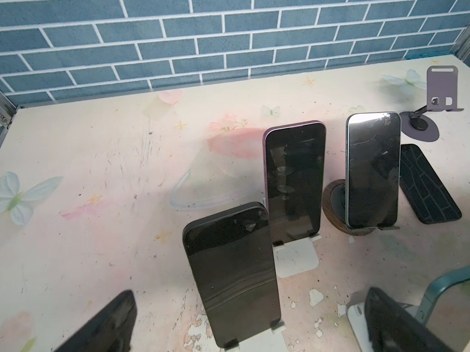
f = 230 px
Operator: I'm the arm. In my wrist camera, how far is the white stand seen at [269, 338] above or below where I'm pointing?
Robot: Looking through the wrist camera, the vertical separation between the gripper's forward line and the white stand seen at [269, 338] is 219 millimeters down.
Operator: Lateral shift needed to align the end effector with the dark round stand seen at [334, 192]?
Robot: The lateral move that lines the hand up with the dark round stand seen at [334, 192] is 140 millimeters right.
Operator: Is 300 millimeters more than the distance from the fingertips to the purple phone seen at [295, 143]? True or false?
Robot: true
Operator: Where does the white stand seen at [269, 338] sit laterally compared with the fingertips?
Robot: In the left-right direction, the white stand seen at [269, 338] is displaced from the claw by 24 millimeters right.
Operator: Along the tool's pointing axis, how far past the tip is the dark round stand seen at [334, 192]?
Robot: Only counting the approach direction, the dark round stand seen at [334, 192] is forward of the fingertip plane by 258 millimeters.
Operator: If the hand keeps moving straight where it points, how far until the fingertips are level with the white stand seen at [269, 338]?
Robot: The axial distance from the jaws to the white stand seen at [269, 338] is 97 millimeters.
